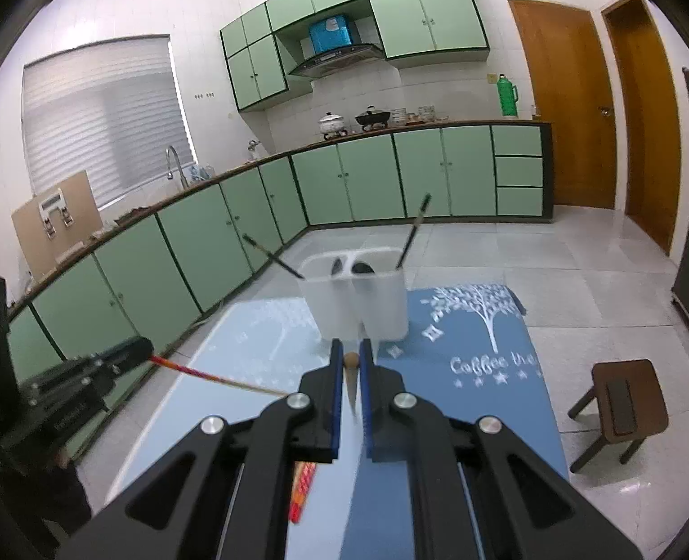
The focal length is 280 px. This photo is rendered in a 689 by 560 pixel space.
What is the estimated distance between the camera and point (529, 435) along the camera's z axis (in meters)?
0.214

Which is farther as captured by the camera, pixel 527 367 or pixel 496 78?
pixel 496 78

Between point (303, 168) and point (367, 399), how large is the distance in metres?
2.447

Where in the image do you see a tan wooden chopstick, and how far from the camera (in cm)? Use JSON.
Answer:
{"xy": [351, 360], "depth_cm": 12.2}

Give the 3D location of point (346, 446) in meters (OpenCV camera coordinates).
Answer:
(0.001, 0.189, 0.273)

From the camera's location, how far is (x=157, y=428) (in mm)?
321

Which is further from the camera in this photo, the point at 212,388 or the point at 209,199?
the point at 209,199

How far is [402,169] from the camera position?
1.954m

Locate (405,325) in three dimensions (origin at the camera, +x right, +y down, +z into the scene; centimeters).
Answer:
(9.1, 6.8, 39.8)

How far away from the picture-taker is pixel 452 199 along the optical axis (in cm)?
192.4

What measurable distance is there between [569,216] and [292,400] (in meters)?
2.570

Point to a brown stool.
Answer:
[619,405]

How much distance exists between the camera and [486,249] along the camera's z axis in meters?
1.575

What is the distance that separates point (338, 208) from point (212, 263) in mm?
1213

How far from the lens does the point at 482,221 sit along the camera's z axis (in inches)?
75.39

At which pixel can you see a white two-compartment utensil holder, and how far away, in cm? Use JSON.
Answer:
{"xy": [358, 306], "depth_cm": 38.3}

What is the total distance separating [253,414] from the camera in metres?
0.336

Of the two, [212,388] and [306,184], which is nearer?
[212,388]

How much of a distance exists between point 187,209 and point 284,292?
0.795 meters

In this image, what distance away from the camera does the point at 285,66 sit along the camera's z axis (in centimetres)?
190.2
